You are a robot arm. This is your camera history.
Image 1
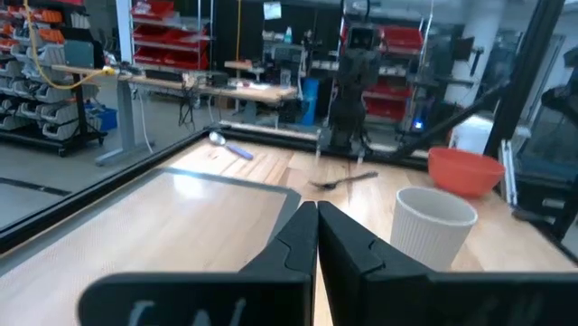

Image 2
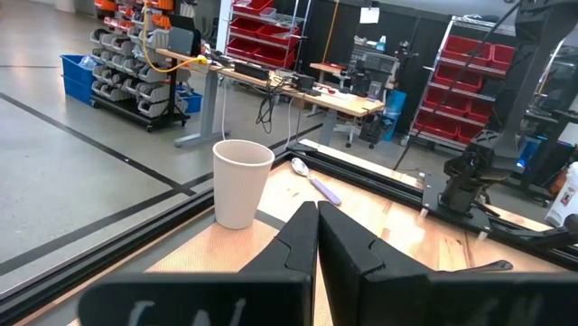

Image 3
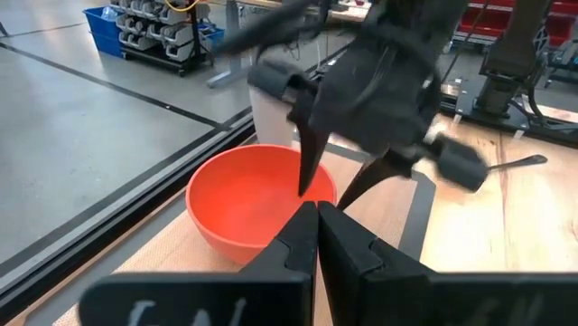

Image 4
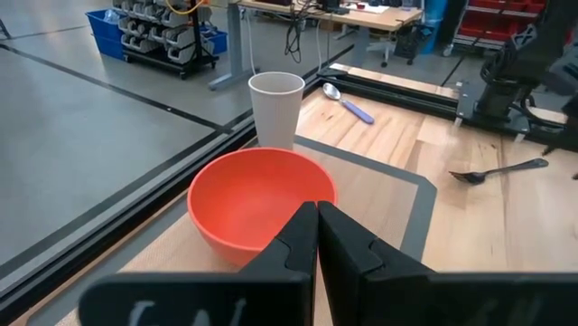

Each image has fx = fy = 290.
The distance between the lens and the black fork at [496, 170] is 0.46 m.
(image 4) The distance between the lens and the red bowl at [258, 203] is 0.35 m.
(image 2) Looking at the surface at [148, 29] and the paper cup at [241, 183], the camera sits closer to the paper cup at [241, 183].
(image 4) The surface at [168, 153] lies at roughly 1.89 m from the camera.
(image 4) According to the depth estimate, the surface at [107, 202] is 1.52 m from the camera.
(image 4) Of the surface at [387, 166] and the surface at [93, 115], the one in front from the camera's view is the surface at [387, 166].
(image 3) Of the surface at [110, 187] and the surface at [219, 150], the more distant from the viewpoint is the surface at [110, 187].
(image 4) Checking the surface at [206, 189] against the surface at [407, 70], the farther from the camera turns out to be the surface at [407, 70].
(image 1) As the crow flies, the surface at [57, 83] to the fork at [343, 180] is 2.81 m.
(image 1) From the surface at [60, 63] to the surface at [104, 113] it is 0.84 m.
